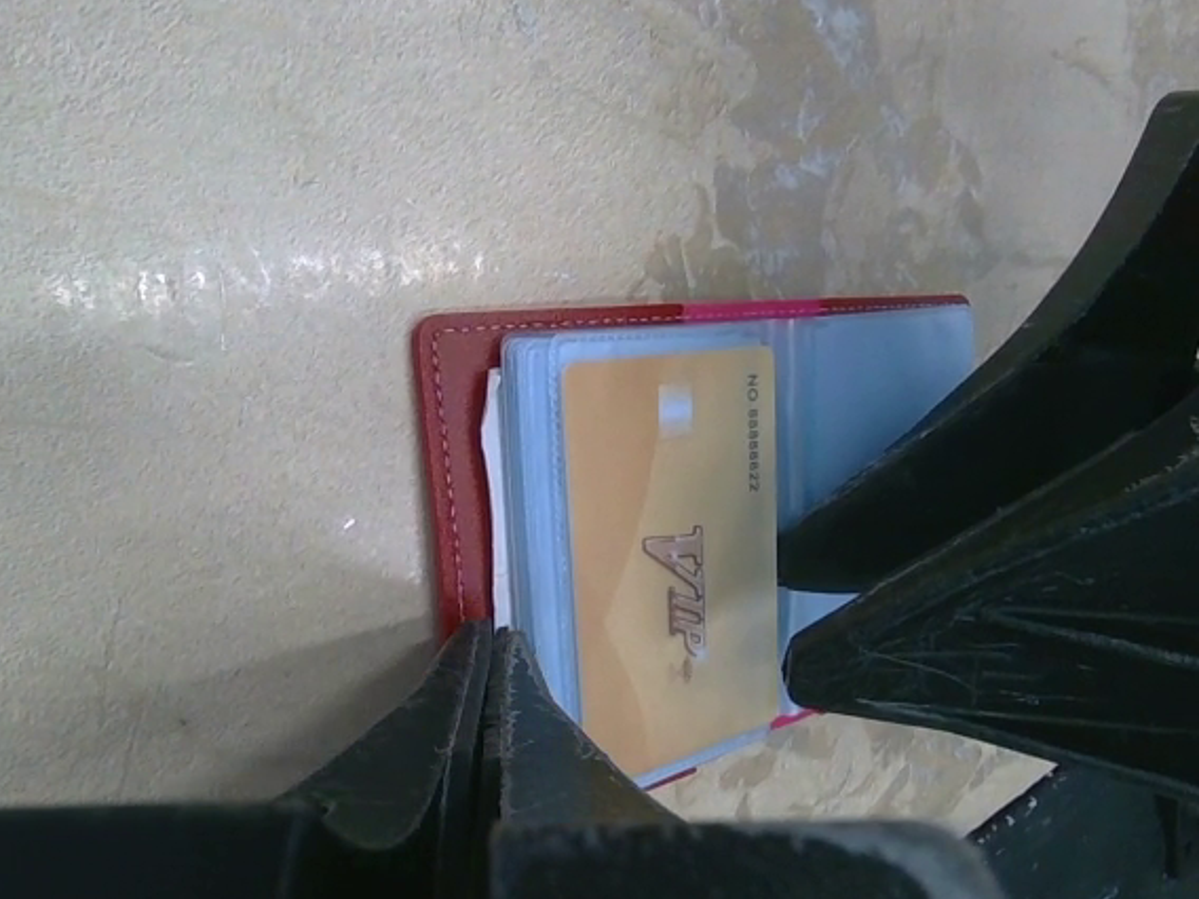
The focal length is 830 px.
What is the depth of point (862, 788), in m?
0.232
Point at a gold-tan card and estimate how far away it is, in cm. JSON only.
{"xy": [672, 433], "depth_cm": 16.2}
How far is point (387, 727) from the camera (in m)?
0.097
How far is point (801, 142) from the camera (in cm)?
18.6
